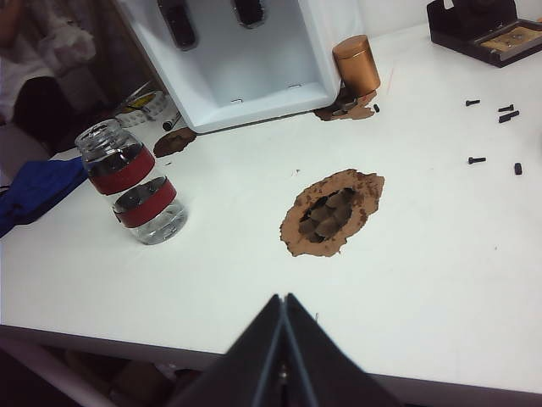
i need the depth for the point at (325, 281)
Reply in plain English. From where the picture was taken, the point at (325, 281) is about 11.7 in away.
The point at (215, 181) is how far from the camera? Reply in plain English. The distance between the lens and the point at (215, 181) is 19.5 in.
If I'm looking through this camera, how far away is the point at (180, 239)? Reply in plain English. Along the camera's viewing axis, the point at (180, 239) is 16.5 in out.
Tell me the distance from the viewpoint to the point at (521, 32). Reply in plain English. The camera's distance to the point at (521, 32) comes out to 18.6 in.
